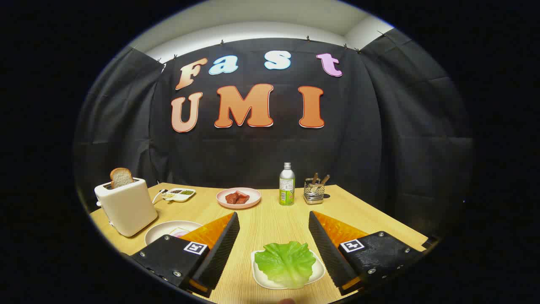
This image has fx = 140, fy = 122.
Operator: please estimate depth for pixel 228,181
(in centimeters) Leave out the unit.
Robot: 85.3
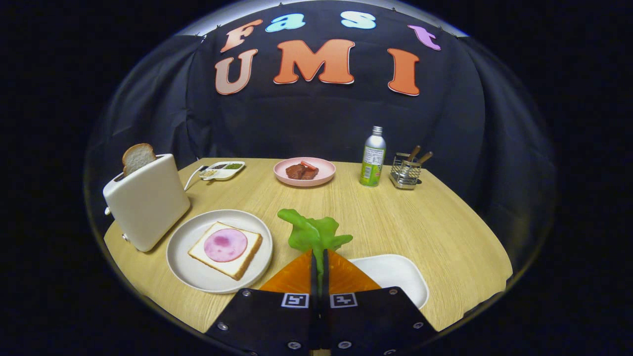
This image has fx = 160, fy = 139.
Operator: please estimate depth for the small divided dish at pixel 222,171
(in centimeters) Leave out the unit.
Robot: 52.2
